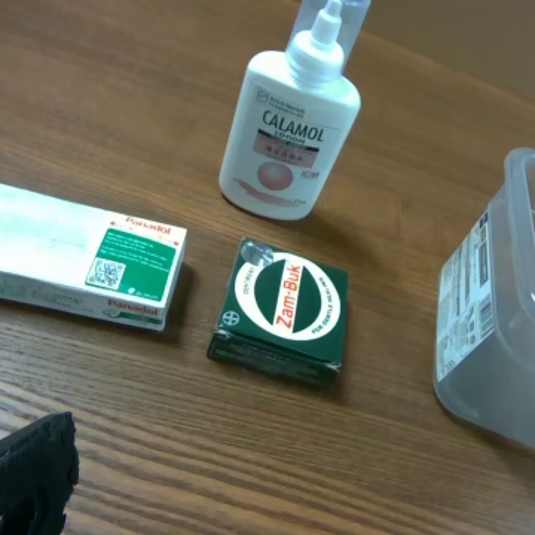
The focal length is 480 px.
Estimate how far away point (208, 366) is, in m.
0.23
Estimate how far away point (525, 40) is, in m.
0.54
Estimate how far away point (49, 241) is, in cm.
21.5
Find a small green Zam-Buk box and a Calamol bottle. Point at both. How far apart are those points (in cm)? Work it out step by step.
Small green Zam-Buk box: pixel (283, 320), depth ~ 23.2 cm
Calamol bottle: pixel (299, 101), depth ~ 24.3 cm
Gap across the image ~ 10.9 cm
Depth gap = 24.3 - 23.2 = 1.1 cm
Distance = sqrt(gap across the image**2 + depth gap**2) = sqrt(10.9**2 + 1.1**2) = 11.0 cm
